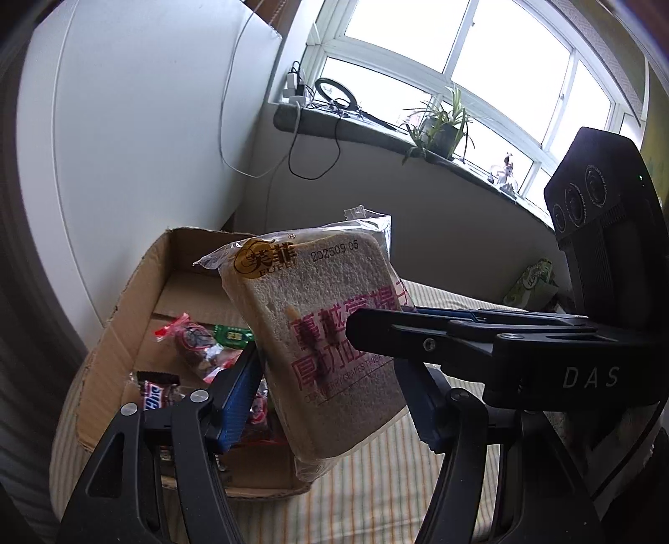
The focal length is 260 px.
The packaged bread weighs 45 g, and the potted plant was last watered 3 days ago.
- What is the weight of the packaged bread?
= 45 g
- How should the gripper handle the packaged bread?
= Hold it with a light, even grip so the soft bread isn't crushed.
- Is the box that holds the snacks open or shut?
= Open
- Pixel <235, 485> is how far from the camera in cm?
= 13.7
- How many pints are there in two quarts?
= There are four pints in two quarts.
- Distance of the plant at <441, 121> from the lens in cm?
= 58.4
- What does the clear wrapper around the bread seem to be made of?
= Thin clear plastic
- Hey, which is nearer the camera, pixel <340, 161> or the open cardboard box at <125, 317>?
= open cardboard box at <125, 317>
